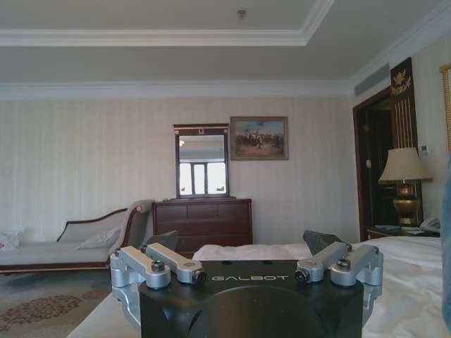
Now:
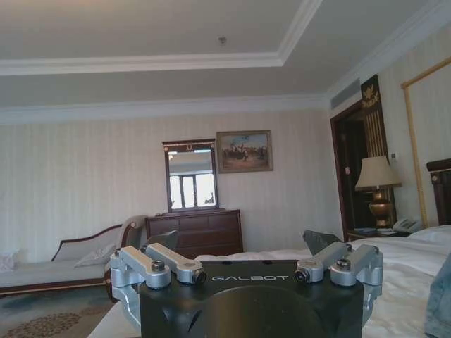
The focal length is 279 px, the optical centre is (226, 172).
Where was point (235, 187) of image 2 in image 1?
[247, 176]
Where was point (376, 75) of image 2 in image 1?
[410, 58]
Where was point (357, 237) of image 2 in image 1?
[378, 235]
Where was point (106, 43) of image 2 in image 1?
[116, 13]
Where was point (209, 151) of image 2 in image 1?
[222, 137]
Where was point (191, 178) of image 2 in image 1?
[202, 166]
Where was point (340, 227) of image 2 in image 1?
[357, 224]
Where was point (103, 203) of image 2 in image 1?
[110, 185]
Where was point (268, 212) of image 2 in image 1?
[280, 203]
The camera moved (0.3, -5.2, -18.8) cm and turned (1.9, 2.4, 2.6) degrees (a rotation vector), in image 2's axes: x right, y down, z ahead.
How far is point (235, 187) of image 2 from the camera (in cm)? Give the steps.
Same point in image 1: (247, 176)
Lens distortion: small
Corrected for the turn = (247, 176) rotated by (-1.9, -2.4, -2.6) degrees = (236, 185)
Shift in y = 185 - 187 = -2 px, too small to triangulate
Depth ≈ 397.7 cm
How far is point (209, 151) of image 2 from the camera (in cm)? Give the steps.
Same point in image 1: (222, 137)
Lens distortion: small
Corrected for the turn = (222, 137) rotated by (-1.9, -2.4, -2.6) degrees = (209, 147)
Shift in y = 147 - 151 = -4 px, too small to triangulate
Depth ≈ 395.2 cm
